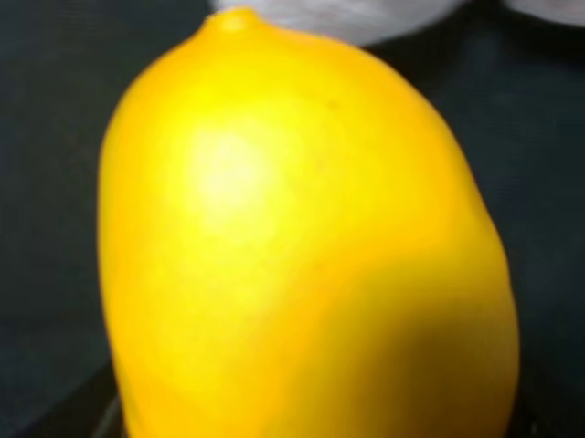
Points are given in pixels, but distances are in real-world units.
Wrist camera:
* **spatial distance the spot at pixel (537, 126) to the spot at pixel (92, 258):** 19.9 cm.
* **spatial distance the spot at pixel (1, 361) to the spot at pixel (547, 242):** 25.8 cm.
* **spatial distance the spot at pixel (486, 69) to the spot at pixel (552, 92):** 2.8 cm.
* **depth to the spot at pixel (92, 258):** 25.4 cm.
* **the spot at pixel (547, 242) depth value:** 23.9 cm.
